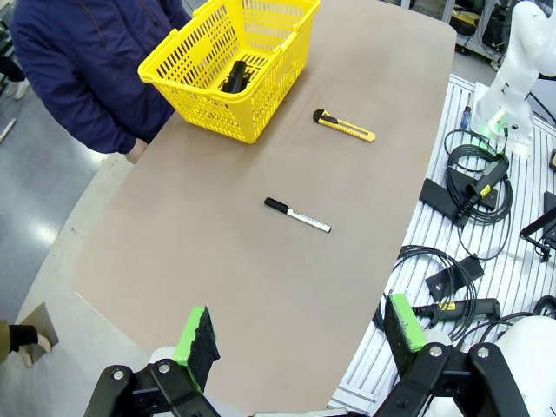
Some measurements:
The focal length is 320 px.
- What's the depth to the black stapler @ (234, 76) in inches? Leave out the unit.
= 27.0
- So how far away from us is the point at (159, 319) in this picture in inches? Leave out the unit.
= 21.3
- What is the distance between the camera and the point at (165, 241) in inches? Leave out the unit.
= 23.6
- What's the range from the camera to the point at (134, 307) in inches? Leave out the unit.
= 21.8
- I need to know which of the point at (330, 247) and the point at (102, 336) is farther from the camera.
= point at (102, 336)
- Is it more than 30 in from the camera to the point at (226, 275)? Yes or no?
= no
- Give me the range from the camera to the point at (407, 138). I need it in inches. Leave out the unit.
= 25.1
